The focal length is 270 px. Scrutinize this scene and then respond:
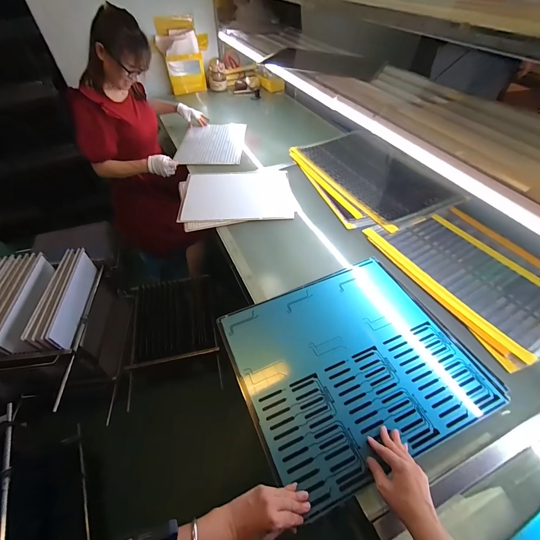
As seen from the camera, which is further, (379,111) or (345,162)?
(345,162)

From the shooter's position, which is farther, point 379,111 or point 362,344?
point 379,111

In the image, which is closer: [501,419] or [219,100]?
[501,419]

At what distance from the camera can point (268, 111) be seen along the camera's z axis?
199.0cm

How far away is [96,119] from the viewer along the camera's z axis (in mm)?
1091

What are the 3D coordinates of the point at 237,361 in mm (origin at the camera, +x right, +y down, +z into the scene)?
(-77, 215, 623)

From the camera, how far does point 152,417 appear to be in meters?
1.236

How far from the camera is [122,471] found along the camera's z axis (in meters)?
1.072

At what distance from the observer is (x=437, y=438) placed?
529 mm

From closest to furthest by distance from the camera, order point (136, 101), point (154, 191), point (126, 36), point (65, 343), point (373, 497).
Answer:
1. point (373, 497)
2. point (65, 343)
3. point (126, 36)
4. point (136, 101)
5. point (154, 191)

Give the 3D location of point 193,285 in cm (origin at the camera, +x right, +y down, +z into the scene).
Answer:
(-39.9, 8.3, 139.1)

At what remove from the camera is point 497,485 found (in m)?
0.487

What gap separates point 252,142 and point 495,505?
2.135 m

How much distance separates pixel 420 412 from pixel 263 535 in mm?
373

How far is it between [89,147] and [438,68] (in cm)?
168.4

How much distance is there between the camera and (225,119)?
6.685 feet

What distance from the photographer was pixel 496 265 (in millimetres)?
846

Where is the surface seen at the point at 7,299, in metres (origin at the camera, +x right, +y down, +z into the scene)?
(-0.986, 0.112, 0.983)

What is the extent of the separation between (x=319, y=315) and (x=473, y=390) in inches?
14.41

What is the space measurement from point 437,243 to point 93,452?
1510 mm

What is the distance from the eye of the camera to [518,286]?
2.564ft

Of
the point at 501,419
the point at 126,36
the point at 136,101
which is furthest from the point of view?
the point at 136,101

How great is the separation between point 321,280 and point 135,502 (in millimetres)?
1151
